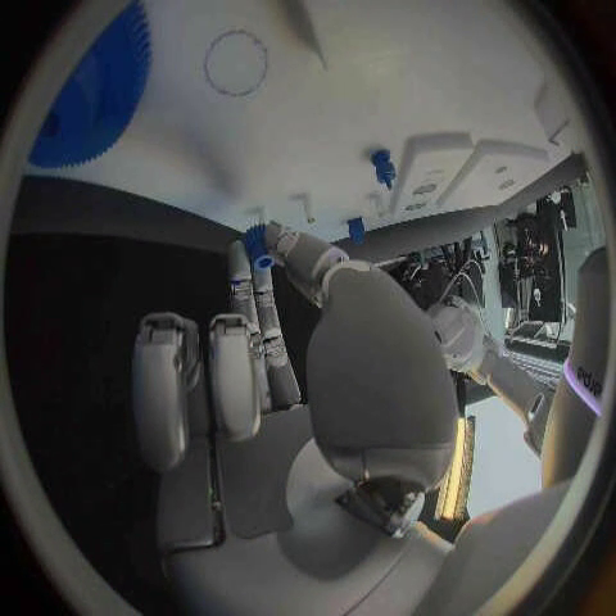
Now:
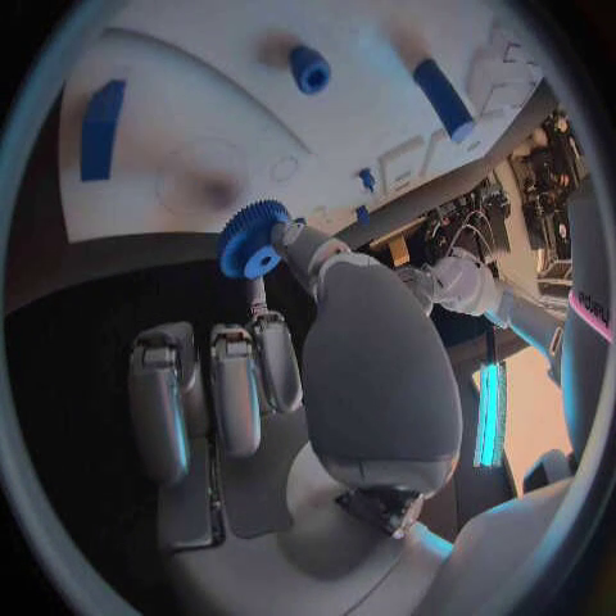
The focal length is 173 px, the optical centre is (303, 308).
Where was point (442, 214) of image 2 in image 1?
[424, 258]
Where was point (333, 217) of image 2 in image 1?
[318, 221]
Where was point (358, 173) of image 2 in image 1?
[372, 154]
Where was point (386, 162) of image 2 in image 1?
[418, 151]
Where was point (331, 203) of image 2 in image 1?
[321, 194]
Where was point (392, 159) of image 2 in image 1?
[426, 150]
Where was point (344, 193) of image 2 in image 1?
[344, 183]
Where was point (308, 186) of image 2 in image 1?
[289, 139]
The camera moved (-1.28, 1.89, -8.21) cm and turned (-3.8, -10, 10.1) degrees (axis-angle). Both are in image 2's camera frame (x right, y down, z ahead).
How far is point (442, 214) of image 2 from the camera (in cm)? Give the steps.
Match in image 1: (424, 258)
Lens distortion: too large to triangulate
Depth by eye ~ 99.0 cm
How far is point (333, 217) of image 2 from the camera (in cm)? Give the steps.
Match in image 1: (318, 221)
Lens distortion: too large to triangulate
Depth by eye ~ 26.3 cm
